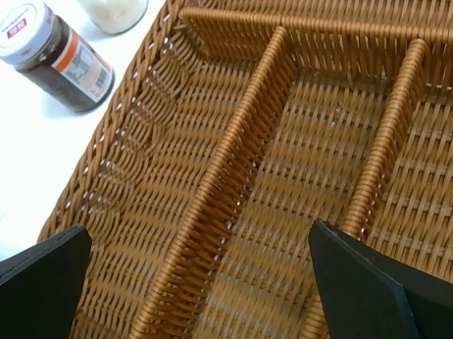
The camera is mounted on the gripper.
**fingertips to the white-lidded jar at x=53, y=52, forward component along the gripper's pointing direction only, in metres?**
0.214 metres

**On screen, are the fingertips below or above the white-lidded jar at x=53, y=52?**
below

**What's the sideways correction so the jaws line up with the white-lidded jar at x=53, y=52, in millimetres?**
128 millimetres left

